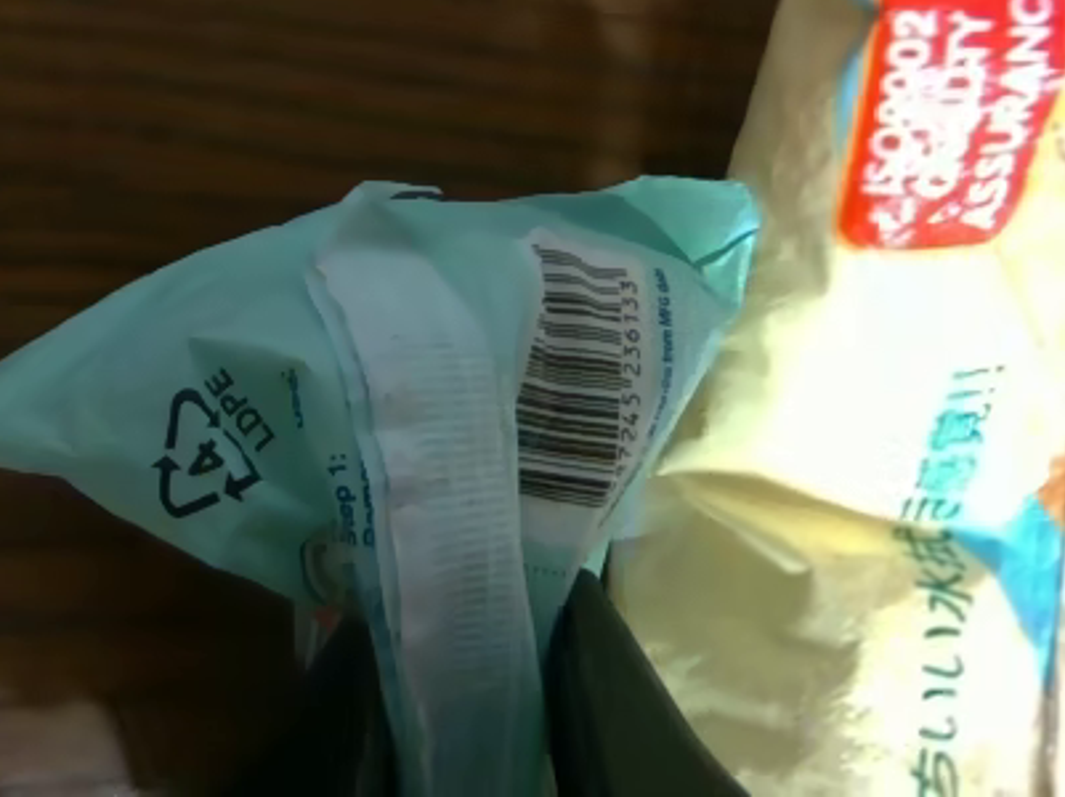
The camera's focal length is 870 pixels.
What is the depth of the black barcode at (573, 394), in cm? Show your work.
Actual size ≈ 2.2 cm
Edge pixels: (562, 500), (587, 263)
Size in pixels = √((587 - 562)² + (500 - 263)²) = 238 px
Depth = focal length · actual size / size in pixels = 870 · 2.2 / 238 = 8.0 cm
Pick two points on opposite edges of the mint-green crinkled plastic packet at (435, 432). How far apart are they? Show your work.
Actual size ≈ 5.4 cm
Edge pixels: (111, 297), (626, 512)
Size in pixels = √((626 - 111)² + (512 - 297)²) = 558 px
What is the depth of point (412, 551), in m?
0.07
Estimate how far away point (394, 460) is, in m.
0.07
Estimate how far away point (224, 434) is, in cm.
8.1
